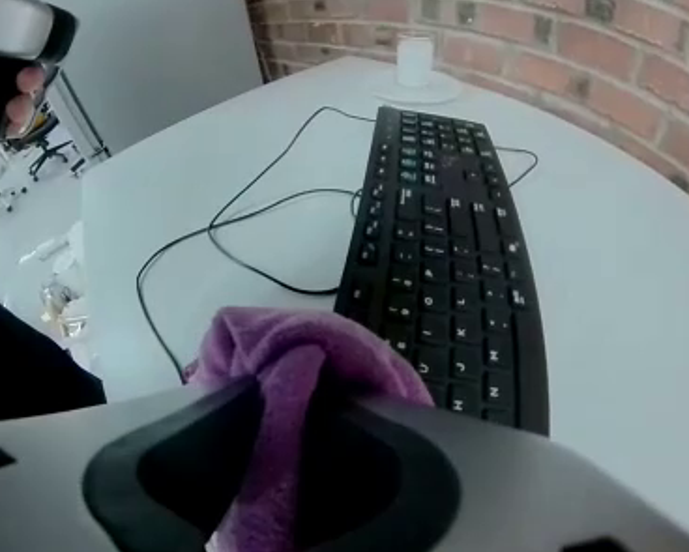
I want to know how far the keyboard at (446, 255) is from the camera. (Unit: millimeters)
Answer:
approx. 183 millimeters
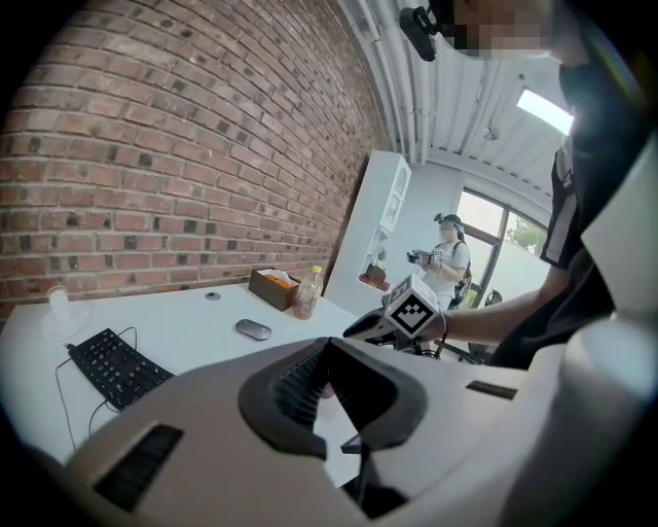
I want to know how far the spot at (311, 386) is from the camera. (Unit: millimeters)
Answer:
approx. 82 millimeters
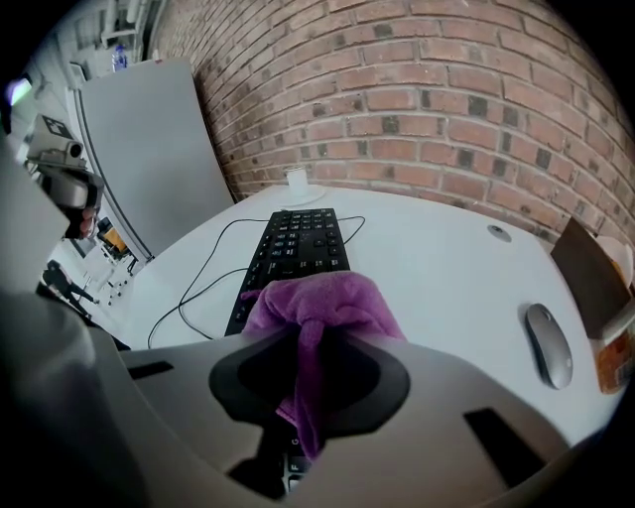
I want to know how far the spot at (329, 234) is from the camera. (Unit: millimeters)
Answer:
approx. 221 millimeters
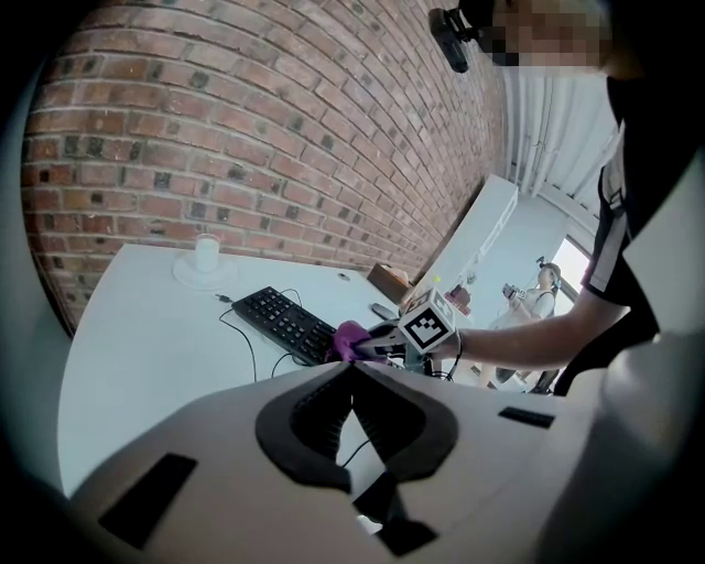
I want to know how far the spot at (305, 295) is from the camera. (Unit: millimeters)
Answer:
approx. 466 millimeters
